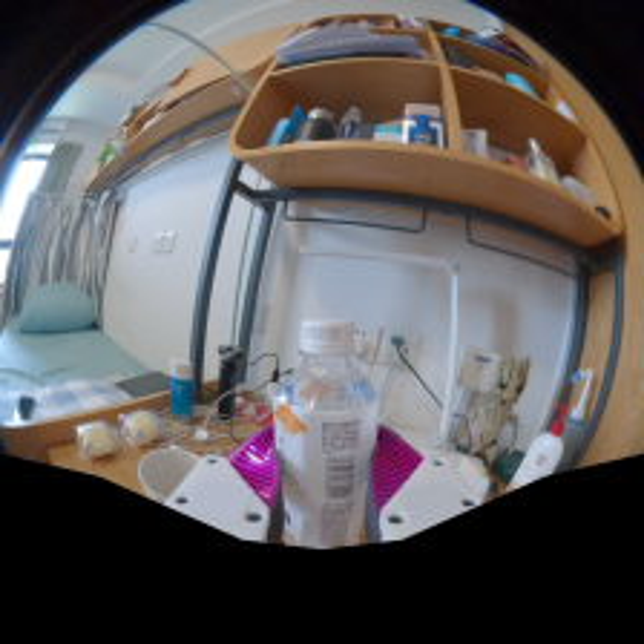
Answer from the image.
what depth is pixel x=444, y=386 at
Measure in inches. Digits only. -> 20
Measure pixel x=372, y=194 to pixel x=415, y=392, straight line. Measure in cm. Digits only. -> 43
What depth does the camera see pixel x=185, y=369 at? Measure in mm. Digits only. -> 386
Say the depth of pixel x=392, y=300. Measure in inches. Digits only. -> 21
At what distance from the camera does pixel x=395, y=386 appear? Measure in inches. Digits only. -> 21
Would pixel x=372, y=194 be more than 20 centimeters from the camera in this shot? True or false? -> true
